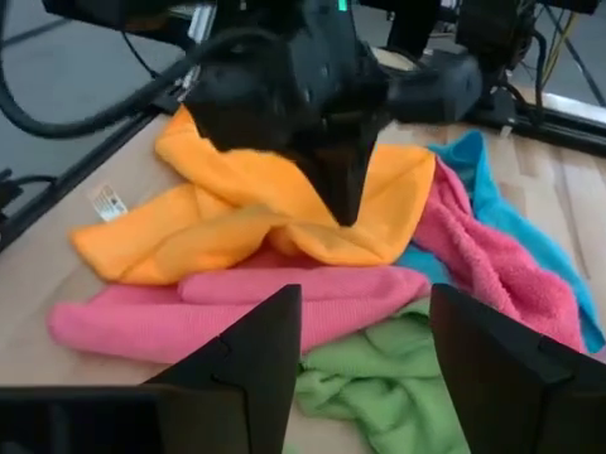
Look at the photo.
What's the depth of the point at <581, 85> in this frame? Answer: about 295 cm
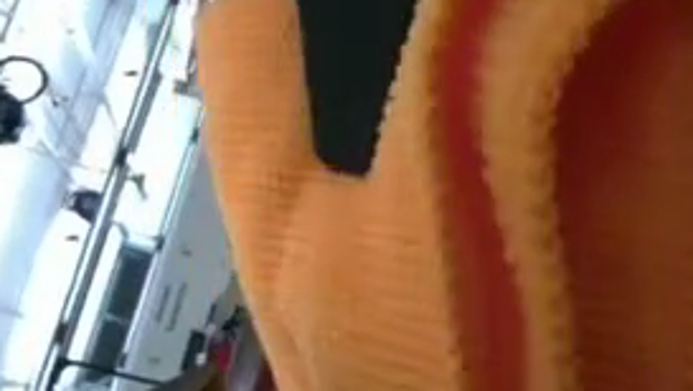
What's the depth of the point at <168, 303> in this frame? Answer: about 420 cm
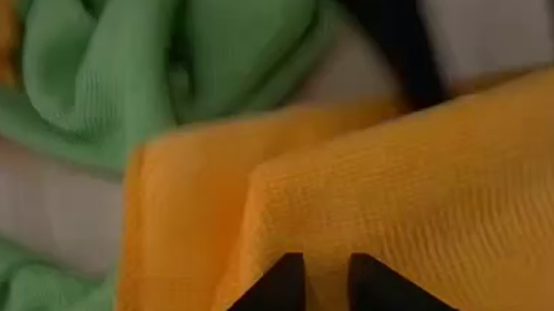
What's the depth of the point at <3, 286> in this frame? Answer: about 17 cm
